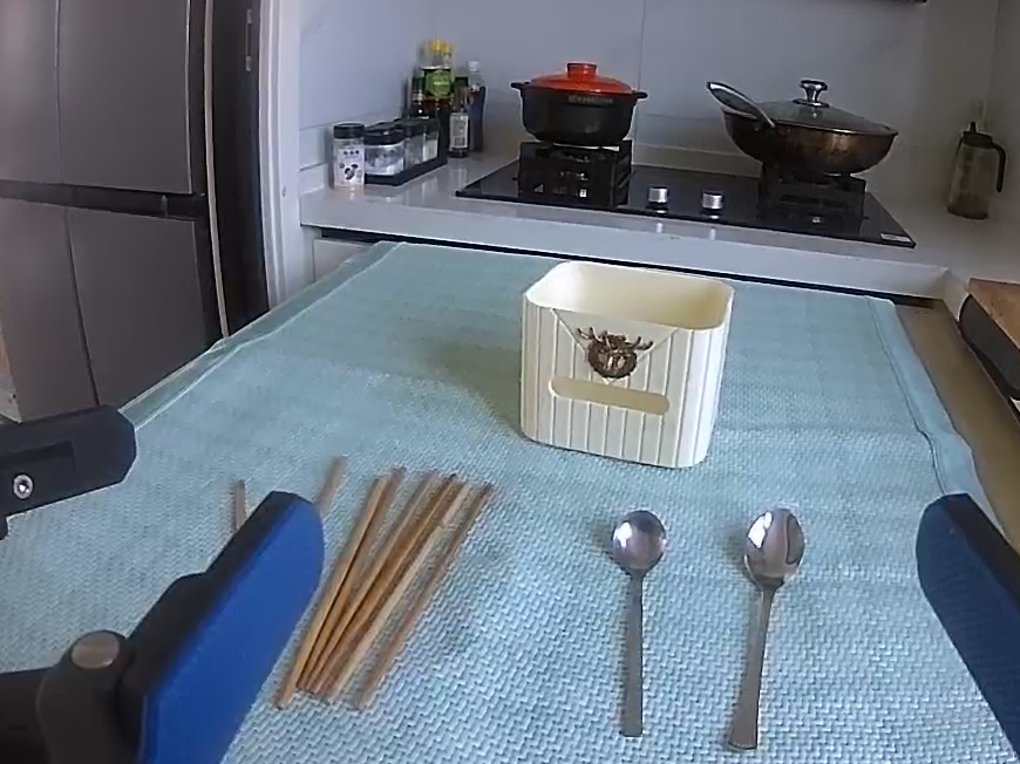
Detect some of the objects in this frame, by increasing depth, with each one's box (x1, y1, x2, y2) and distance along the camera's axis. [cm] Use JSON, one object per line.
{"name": "wooden chopstick", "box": [299, 471, 448, 694], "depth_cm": 42.3}
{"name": "wooden chopstick", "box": [314, 477, 464, 700], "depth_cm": 42.8}
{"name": "metal spoon", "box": [729, 507, 805, 750], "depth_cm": 45.7}
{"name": "metal spoon", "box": [610, 511, 666, 737], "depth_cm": 46.0}
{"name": "cream plastic basket", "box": [521, 262, 734, 466], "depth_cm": 55.3}
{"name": "black pot with red lid", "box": [514, 61, 646, 146], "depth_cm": 124.1}

